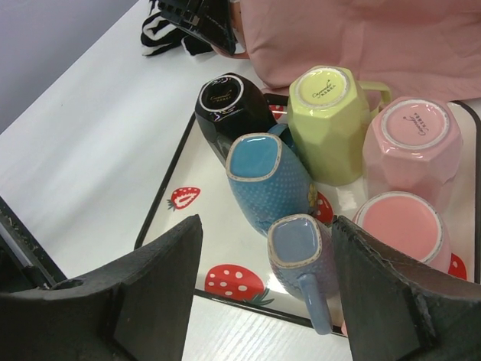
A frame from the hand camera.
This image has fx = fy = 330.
Scanning sideways across the image, starting from which edge, right or left, would the handle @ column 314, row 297 turn up sooner?
=> right
Which of the gripper's sides, left or right, faces the pink cup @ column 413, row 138 from the wrist camera's view?
=> right
Counting the pink cup and the handle, how many lie further left in the image than the handle: one or none?
=> none
